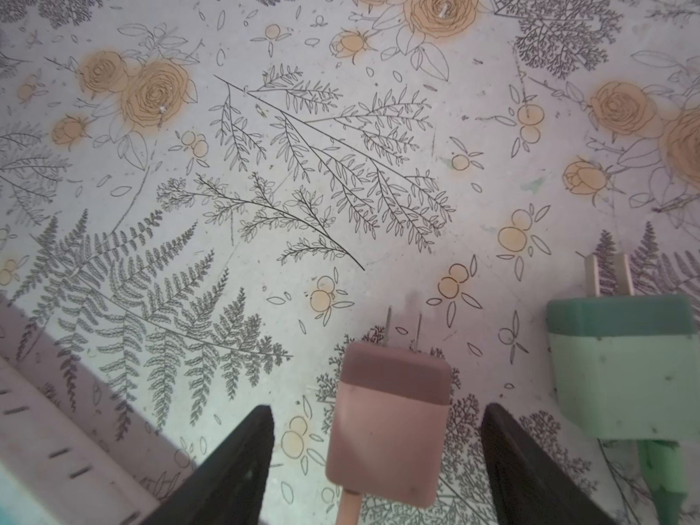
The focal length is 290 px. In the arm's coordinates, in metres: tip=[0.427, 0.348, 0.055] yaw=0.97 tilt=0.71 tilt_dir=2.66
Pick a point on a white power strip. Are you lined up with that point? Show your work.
White power strip: at (81, 485)
Going straight down, the gripper lands at: (378, 413)
Error right in the image ≈ -0.118 m
Error up in the image ≈ -0.028 m
Image right, in the arm's axes = (cos(yaw), sin(yaw)) = (cos(0.97), sin(0.97)) = (0.565, 0.825)
Image up, in the arm's axes = (-sin(yaw), cos(yaw)) = (-0.825, 0.565)
Move = error right · image right + error up · image up = -0.118 · (0.565, 0.825) + (-0.028) · (-0.825, 0.565) = (-0.044, -0.113) m
Target = tip + move = (0.427, 0.348) + (-0.044, -0.113) = (0.383, 0.235) m
Distance to move = √((-0.044)² + (-0.113)²) = 0.121 m
Lined up (within 0.02 m)? 0.121 ≥ 0.02, so no
